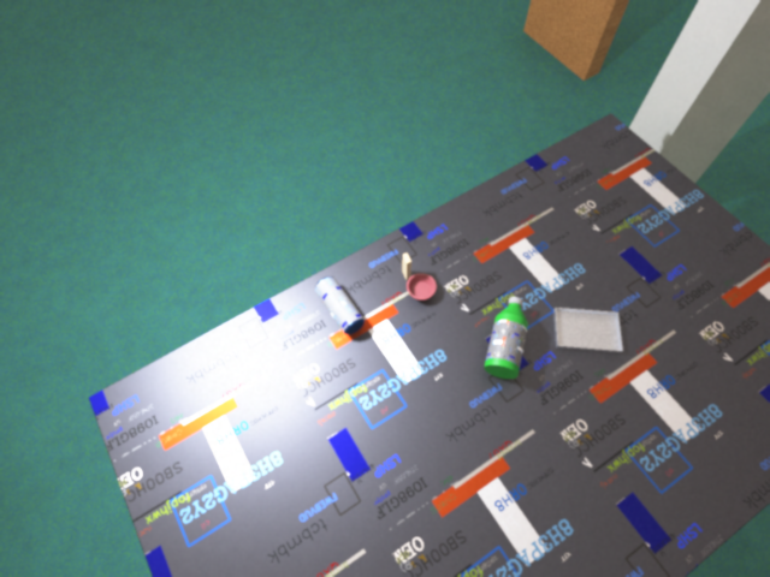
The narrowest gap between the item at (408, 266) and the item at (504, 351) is 215 mm.
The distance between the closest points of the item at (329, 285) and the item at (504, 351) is 271 mm.
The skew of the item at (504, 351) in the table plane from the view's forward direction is 20°.
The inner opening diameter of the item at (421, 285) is 58 mm.
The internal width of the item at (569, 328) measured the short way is 87 mm.
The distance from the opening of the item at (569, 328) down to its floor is 11 mm.
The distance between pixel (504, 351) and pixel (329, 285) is 401 mm.
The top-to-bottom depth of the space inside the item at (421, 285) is 19 mm.
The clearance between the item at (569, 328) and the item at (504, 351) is 69 mm.
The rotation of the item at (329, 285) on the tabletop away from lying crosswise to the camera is 56°.
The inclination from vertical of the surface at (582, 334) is 90°.
